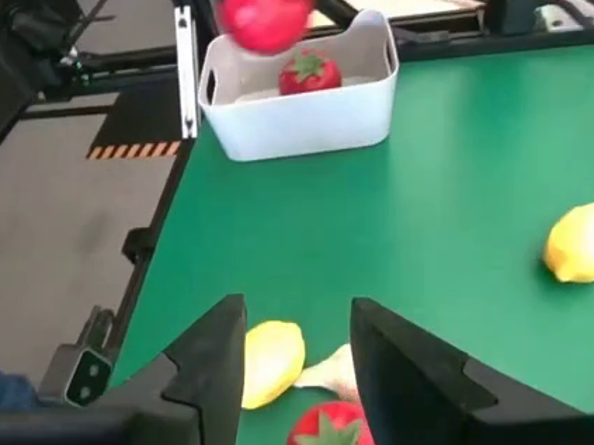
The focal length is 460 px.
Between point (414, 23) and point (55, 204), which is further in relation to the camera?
point (55, 204)

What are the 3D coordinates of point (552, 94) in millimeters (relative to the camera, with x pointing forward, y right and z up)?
(491, 259, 130)

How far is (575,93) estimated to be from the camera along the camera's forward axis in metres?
0.487

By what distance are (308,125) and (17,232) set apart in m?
1.685

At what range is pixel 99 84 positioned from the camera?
65.7 cm

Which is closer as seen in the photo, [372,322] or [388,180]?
[372,322]

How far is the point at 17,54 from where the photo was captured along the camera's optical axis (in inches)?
24.40

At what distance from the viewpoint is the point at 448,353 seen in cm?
7.8

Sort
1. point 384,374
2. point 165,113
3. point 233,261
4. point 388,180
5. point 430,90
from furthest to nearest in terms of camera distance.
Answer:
point 165,113 → point 430,90 → point 388,180 → point 233,261 → point 384,374

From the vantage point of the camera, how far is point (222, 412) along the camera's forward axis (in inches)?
2.85

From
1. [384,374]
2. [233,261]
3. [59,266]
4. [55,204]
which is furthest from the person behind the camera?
[55,204]

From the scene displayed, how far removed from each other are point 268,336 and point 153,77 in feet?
1.522

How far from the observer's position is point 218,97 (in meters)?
0.516

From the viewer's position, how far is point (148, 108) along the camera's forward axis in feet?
6.813

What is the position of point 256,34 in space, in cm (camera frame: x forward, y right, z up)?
(32.1, -2.9, 13.1)

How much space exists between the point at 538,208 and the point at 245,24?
0.287 m

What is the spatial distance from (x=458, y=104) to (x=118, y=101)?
6.579ft

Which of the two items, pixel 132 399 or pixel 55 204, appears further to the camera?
pixel 55 204

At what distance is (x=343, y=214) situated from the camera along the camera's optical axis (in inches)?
17.25

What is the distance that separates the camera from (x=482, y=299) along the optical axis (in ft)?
1.192

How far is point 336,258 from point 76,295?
4.315ft

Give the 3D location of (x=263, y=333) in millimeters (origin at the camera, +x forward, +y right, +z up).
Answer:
(325, -25, -80)

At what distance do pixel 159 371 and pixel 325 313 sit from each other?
317 mm
